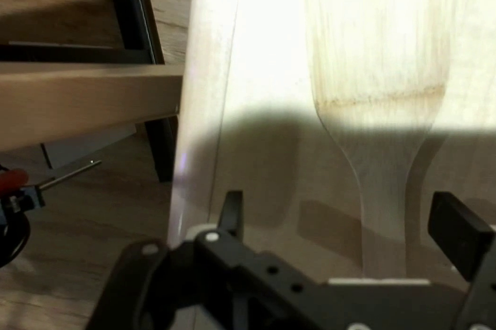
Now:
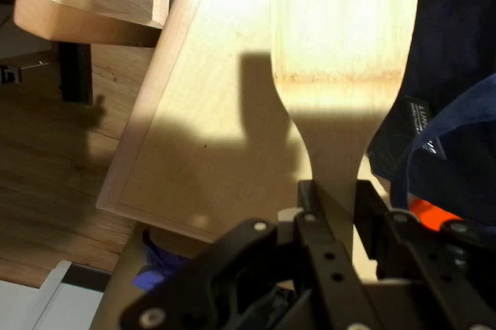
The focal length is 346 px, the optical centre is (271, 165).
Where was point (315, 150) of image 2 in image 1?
moved
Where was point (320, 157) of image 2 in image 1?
moved
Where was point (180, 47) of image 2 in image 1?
[227, 94]
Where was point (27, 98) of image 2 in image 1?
[130, 185]
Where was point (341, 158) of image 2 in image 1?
moved
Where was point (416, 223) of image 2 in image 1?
on the gripper
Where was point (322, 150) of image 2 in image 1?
moved
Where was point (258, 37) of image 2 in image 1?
[409, 11]
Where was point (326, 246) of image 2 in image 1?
on the gripper
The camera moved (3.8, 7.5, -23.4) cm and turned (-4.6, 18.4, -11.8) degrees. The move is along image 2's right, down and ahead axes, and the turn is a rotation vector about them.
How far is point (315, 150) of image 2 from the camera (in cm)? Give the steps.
Same point in image 1: it moved, so can't triangulate
Depth by eye ≈ 16.0 cm
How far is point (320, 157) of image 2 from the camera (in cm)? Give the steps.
Same point in image 1: it moved, so can't triangulate
Depth by eye ≈ 16.0 cm
